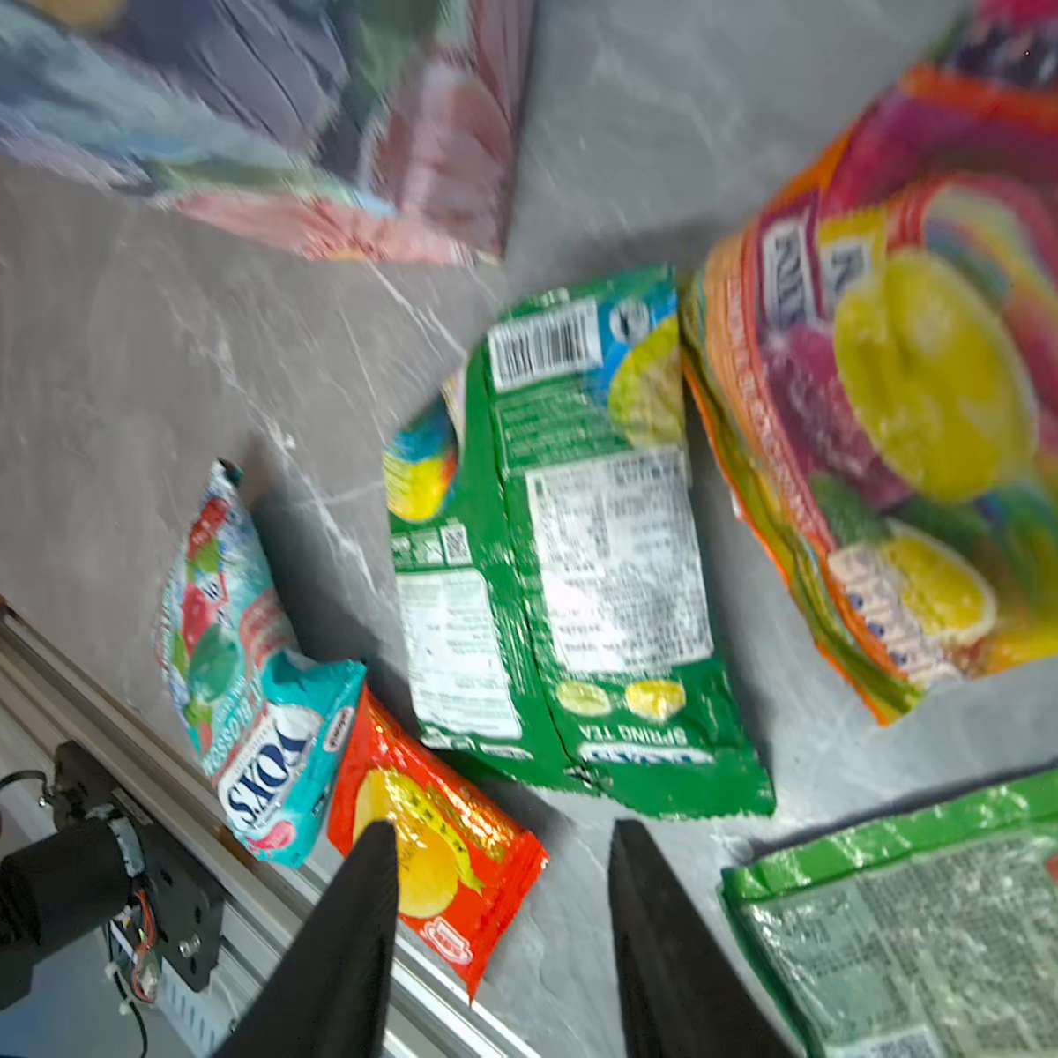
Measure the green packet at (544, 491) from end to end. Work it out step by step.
Physical size ≈ 15.2 cm
Endpoints: (510, 312), (602, 793)
Apparent size = sqrt((602 - 510)^2 + (793 - 312)^2) = 490 px
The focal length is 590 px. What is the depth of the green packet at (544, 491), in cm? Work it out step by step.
Depth = focal length * physical size / apparent size = 590 * 15.2 / 490 = 18.3 cm
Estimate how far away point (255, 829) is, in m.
0.299
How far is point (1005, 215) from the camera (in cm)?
11.8
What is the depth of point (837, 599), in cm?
15.9
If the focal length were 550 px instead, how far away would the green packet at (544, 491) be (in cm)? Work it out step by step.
Depth = focal length * physical size / apparent size = 550 * 15.2 / 490 = 17.1 cm
